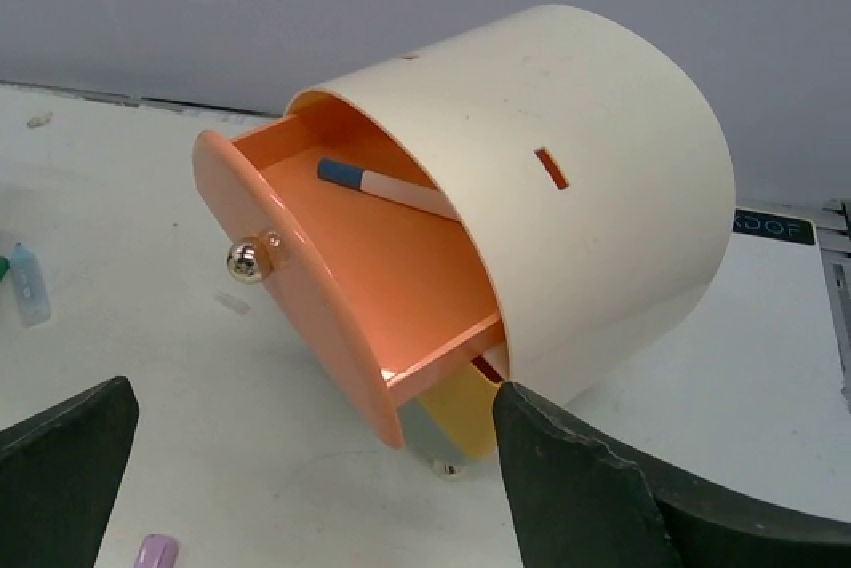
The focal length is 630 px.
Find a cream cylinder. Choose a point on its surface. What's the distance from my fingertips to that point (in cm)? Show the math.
Where the fingertips would meet: pixel (313, 397), depth ≈ 14.9 cm
Cream cylinder: pixel (575, 151), depth ≈ 29.3 cm
Ahead = object depth - fingertip depth = 29.3 - 14.9 = 14.4 cm
Right of the fingertips ≈ 11.7 cm
Down from the fingertips ≈ -10.0 cm
Straight-line distance = sqrt(ahead^2 + right^2 + down^2) = sqrt(14.4^2 + 11.7^2 + (-10.0)^2) = 21.1 cm
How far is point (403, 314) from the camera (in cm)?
31.2
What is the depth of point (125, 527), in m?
0.442
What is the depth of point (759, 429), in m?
0.464
